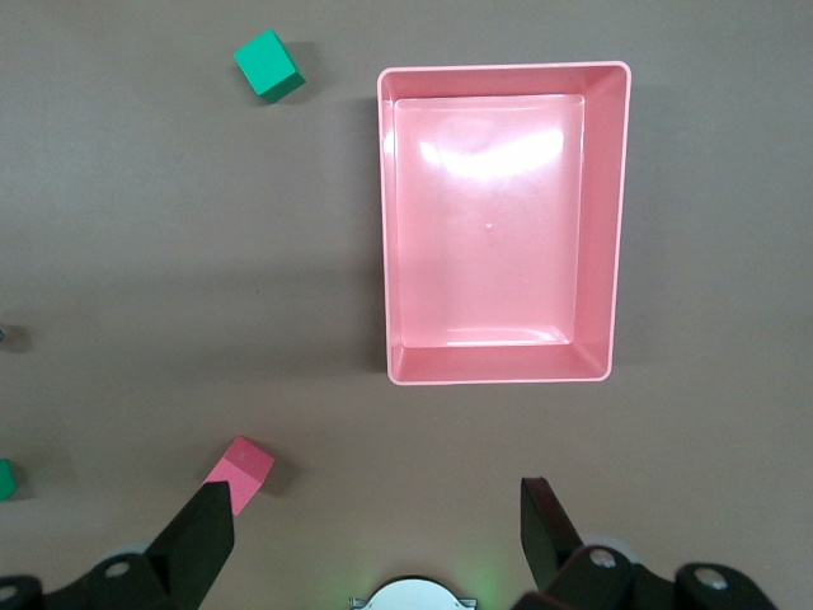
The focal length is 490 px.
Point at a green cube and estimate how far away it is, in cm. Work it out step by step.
Position in the image: (263, 60)
Edge pixels: (248, 81), (289, 55)
Size in the image = √((289 − 248)² + (81 − 55)²) = 49 px
Actual size ≈ 5.1 cm
Distance from the camera = focal length × actual size ÷ size in the image = 490 × 5.1 ÷ 49 = 51.0 cm
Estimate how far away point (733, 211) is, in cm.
58.2
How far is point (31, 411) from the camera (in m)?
0.66
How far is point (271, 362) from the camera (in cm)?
63.8
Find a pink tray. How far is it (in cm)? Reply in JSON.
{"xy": [503, 155], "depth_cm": 57.2}
